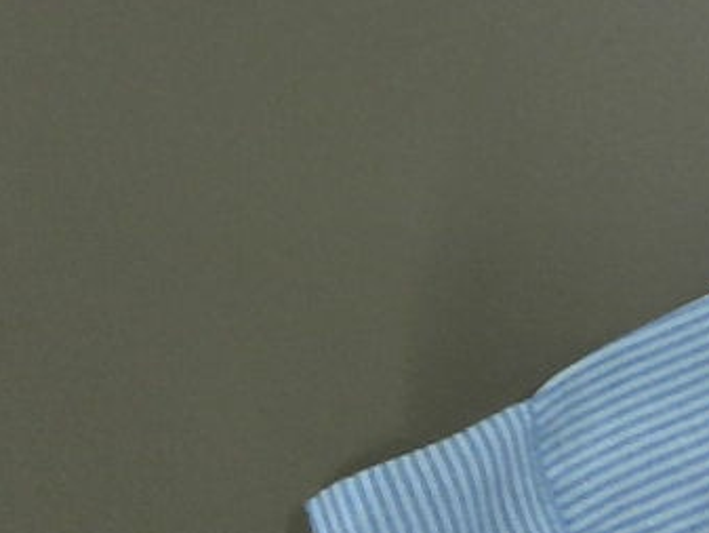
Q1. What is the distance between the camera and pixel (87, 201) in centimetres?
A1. About 18.1cm

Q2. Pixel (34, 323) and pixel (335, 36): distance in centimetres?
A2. About 7.5cm

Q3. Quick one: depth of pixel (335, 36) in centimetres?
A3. About 18.5cm

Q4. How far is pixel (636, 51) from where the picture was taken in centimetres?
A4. About 18.8cm

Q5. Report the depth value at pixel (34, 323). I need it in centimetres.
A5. About 17.9cm

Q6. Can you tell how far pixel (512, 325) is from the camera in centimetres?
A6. About 18.3cm

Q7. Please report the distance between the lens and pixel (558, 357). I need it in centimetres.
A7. About 18.4cm

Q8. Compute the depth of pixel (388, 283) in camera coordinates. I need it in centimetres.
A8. About 18.3cm

